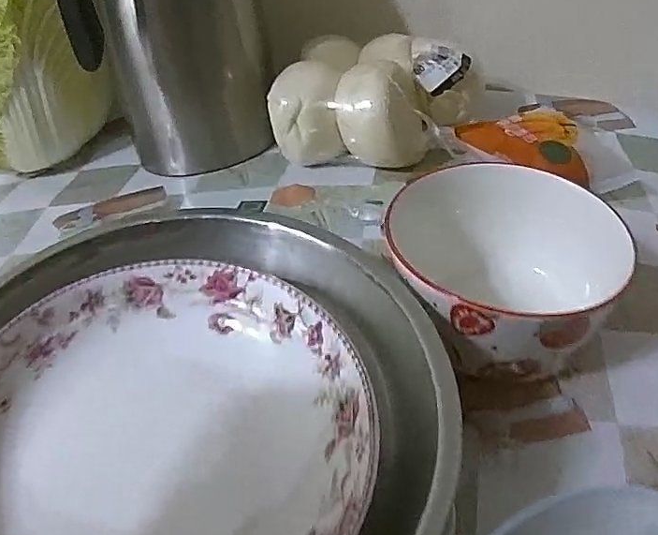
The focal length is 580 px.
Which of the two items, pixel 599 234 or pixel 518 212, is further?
pixel 518 212

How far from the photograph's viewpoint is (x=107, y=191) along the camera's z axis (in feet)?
1.465

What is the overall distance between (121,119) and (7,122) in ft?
0.490

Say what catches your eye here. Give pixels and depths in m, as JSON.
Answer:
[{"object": "red-rimmed bowl", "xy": [507, 257], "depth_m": 0.300}, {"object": "floral-rimmed white plate", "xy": [153, 457], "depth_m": 0.208}, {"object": "round steel tray", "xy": [418, 381], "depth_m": 0.199}]

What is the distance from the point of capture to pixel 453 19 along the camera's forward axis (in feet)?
1.583

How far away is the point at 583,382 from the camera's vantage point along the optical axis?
9.93 inches

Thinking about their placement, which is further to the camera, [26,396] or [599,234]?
[599,234]

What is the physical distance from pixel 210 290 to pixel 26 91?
31.5cm

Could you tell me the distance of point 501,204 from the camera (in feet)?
0.958

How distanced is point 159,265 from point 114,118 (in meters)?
0.373

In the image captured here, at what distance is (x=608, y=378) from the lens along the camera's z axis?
9.93 inches

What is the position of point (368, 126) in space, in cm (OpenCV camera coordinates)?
(2.6, -9.6, 38.2)

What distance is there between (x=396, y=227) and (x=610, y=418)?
0.431ft

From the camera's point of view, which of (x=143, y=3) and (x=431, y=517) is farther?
(x=143, y=3)

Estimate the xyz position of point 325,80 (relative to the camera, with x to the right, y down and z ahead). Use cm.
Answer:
(-0.2, -13.5, 39.8)

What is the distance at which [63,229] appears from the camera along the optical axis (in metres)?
0.413

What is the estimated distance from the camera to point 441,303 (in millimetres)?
222

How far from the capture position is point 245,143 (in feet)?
1.474
